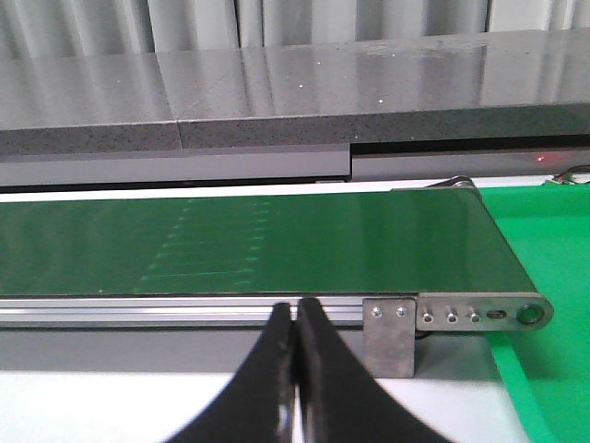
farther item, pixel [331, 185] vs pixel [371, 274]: Pixel [331, 185].
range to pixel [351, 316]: 0.302 m.
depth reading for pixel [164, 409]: 0.311 m.
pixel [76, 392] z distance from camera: 0.329 m.
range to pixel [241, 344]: 0.361 m.
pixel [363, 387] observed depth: 0.075 m.
